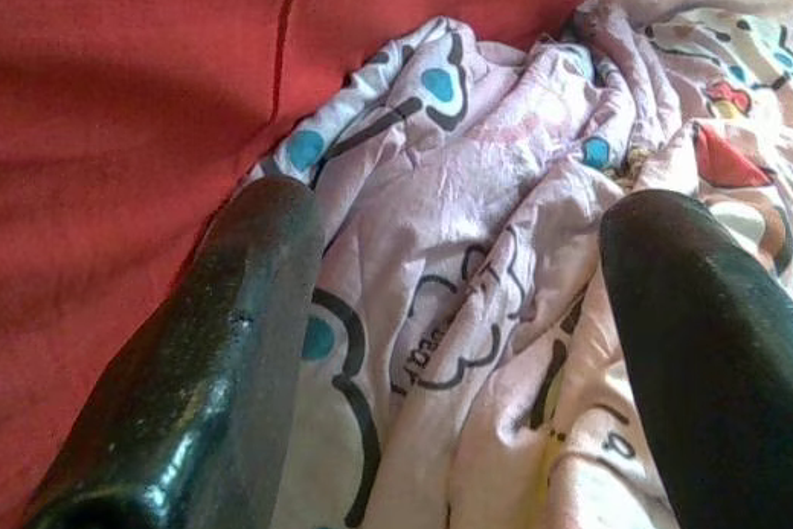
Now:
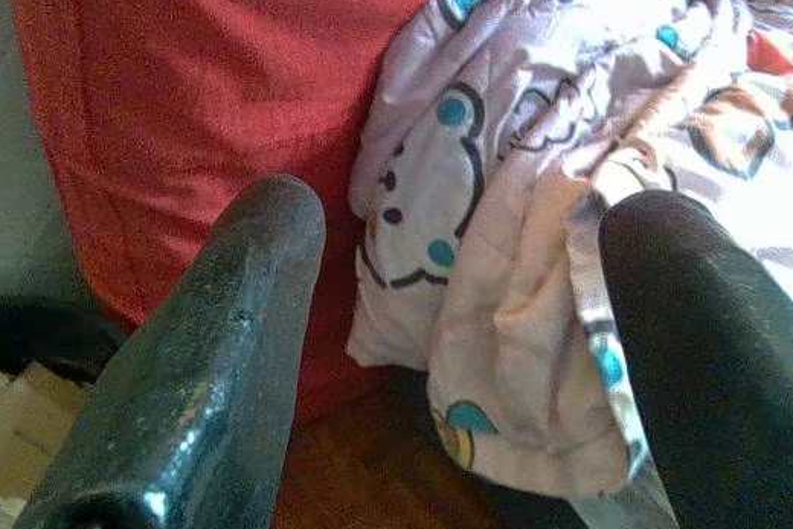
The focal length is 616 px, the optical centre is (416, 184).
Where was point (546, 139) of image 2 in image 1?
[462, 363]
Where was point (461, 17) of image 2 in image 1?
[306, 180]
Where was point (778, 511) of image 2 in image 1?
on the gripper
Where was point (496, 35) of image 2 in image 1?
[363, 205]
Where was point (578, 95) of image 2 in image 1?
[497, 281]
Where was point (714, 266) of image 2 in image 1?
on the gripper
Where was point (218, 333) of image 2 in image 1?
on the gripper
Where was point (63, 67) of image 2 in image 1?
out of view
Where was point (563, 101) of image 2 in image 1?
[477, 297]
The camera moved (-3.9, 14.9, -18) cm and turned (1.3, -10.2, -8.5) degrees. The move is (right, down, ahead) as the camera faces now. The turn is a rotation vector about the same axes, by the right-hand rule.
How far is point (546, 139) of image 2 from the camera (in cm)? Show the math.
Match in image 1: (462, 363)
Lens distortion: small
With the camera's turn undone = (462, 363) rotated by (-1.3, 10.2, 8.5) degrees = (546, 396)
Shift in y = 396 - 139 = 257 px
Pixels from centre = 396 - 184 = 212 px
Depth = (focal length × move down - pixels from centre × move ahead) / shift = (616 × 14.9 - 212 × (-18)) / 257 = (9178.4 - (-3816)) / 257 = 12994.4 / 257 = 50.6 cm
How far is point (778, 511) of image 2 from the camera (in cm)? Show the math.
Match in image 1: it moves with the camera, so can't triangulate
Depth by eye ≈ 5.8 cm
